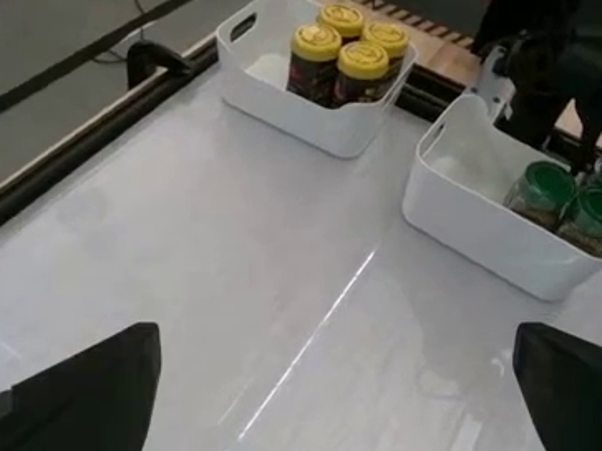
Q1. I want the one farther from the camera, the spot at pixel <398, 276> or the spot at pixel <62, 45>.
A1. The spot at pixel <62, 45>.

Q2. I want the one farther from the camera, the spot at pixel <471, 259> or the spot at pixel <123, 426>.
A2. The spot at pixel <471, 259>.

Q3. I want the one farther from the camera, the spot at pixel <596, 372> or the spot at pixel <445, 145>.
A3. The spot at pixel <445, 145>.

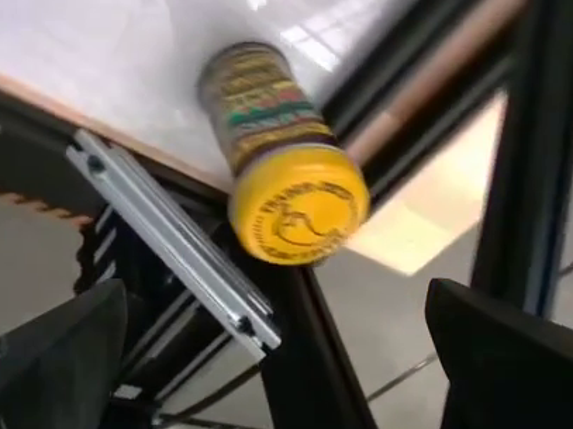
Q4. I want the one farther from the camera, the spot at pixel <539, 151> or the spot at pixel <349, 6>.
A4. The spot at pixel <349, 6>.

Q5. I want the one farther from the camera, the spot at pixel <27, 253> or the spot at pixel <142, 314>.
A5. The spot at pixel <142, 314>.

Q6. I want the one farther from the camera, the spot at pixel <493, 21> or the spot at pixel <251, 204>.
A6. The spot at pixel <493, 21>.

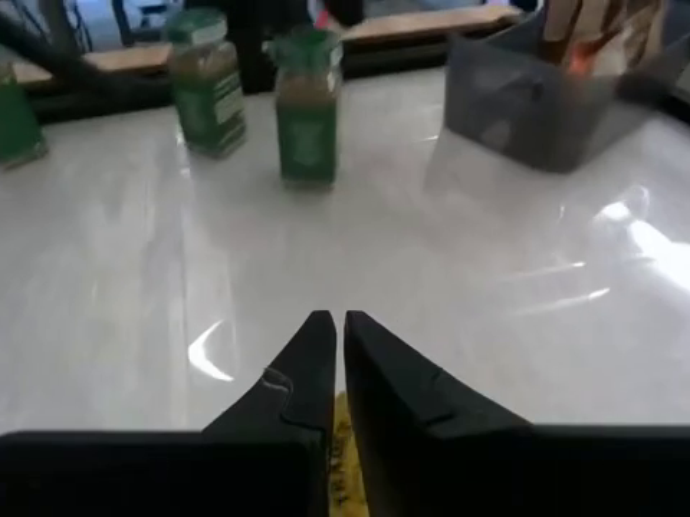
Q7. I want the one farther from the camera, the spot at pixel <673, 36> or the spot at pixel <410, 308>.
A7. The spot at pixel <673, 36>.

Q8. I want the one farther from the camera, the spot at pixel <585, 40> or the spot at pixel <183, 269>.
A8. The spot at pixel <585, 40>.

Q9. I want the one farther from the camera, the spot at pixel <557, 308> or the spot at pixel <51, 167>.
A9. The spot at pixel <51, 167>.

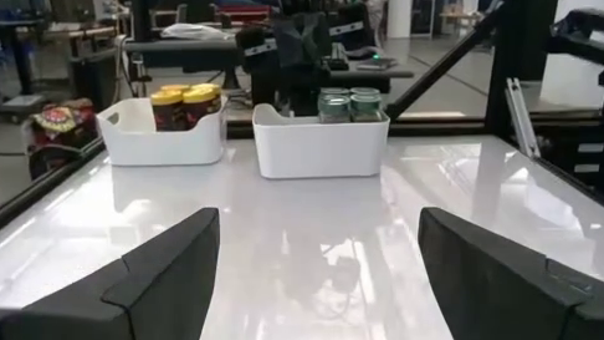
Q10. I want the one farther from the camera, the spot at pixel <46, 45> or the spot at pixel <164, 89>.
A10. The spot at pixel <46, 45>.

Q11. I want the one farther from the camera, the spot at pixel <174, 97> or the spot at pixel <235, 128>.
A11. The spot at pixel <235, 128>.

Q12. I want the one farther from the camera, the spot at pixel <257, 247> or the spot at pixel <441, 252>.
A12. The spot at pixel <257, 247>.

